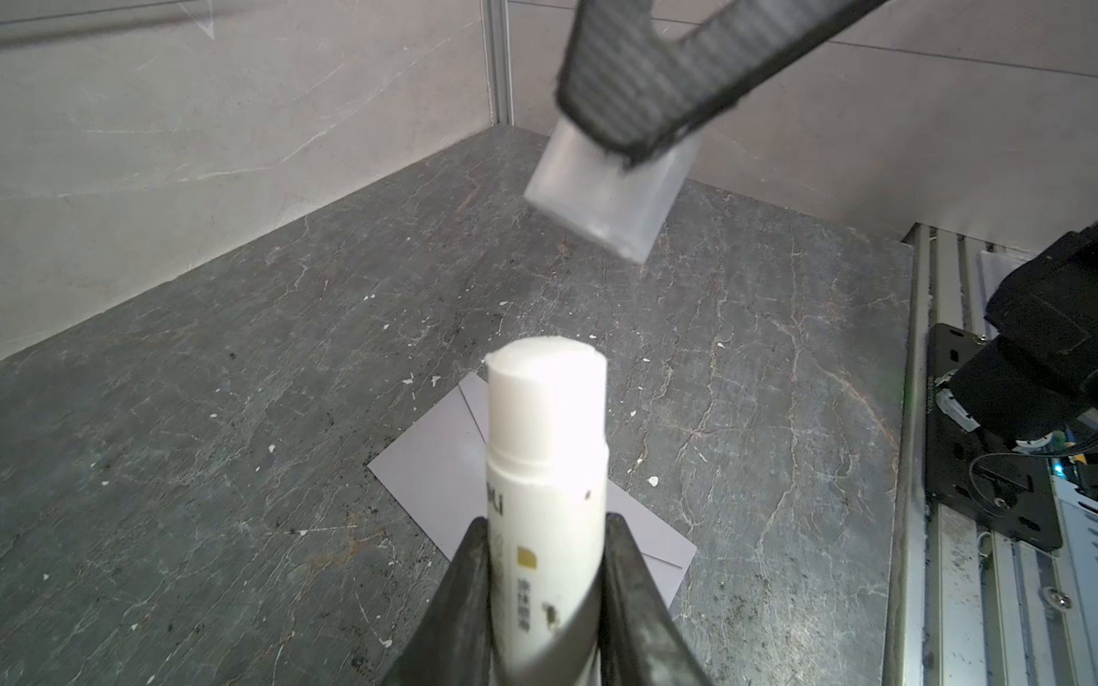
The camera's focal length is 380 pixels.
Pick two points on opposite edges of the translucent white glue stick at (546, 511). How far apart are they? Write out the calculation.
Physical span ≈ 2.3 cm
Endpoints: (488, 511), (605, 511)
Span in pixels = 605 − 488 = 117 px
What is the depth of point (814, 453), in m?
0.30
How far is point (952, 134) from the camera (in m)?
0.46
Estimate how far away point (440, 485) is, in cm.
28.4
